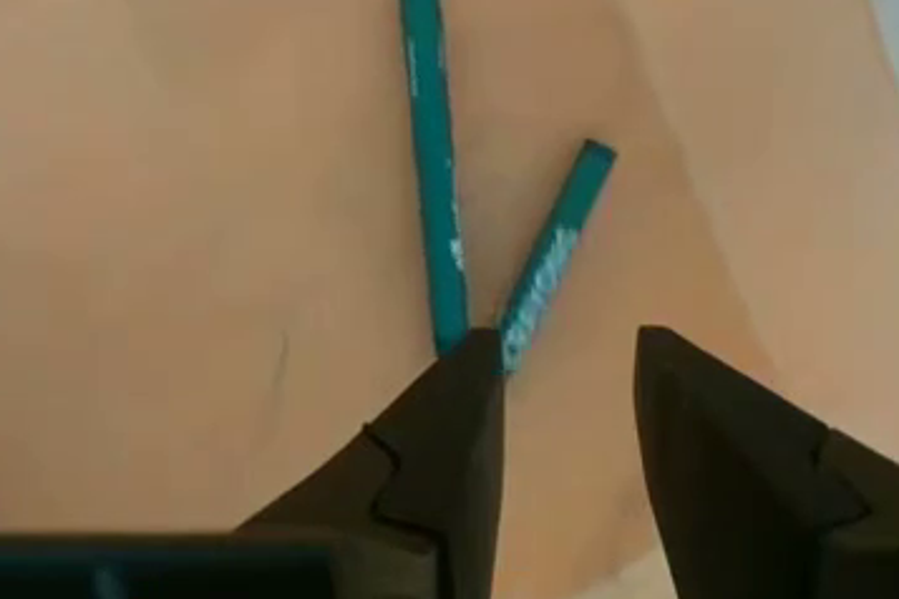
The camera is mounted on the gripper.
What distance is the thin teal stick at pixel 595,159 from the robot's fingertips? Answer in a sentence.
The gap between the jaw tips and the thin teal stick at pixel 595,159 is about 7.3cm.
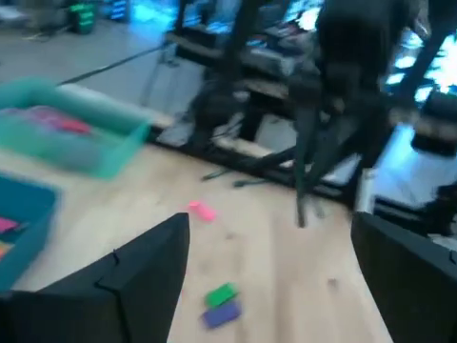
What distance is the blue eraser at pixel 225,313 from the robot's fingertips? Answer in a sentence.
The gap between the jaw tips and the blue eraser at pixel 225,313 is about 29.7cm.
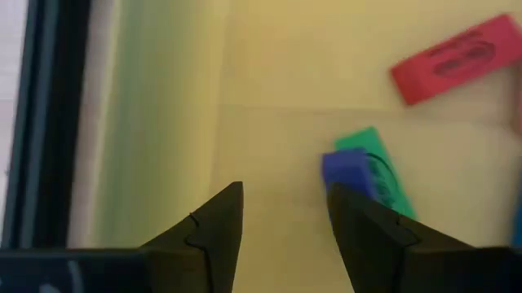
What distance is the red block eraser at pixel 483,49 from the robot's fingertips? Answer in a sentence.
The gap between the jaw tips and the red block eraser at pixel 483,49 is about 10.3cm.
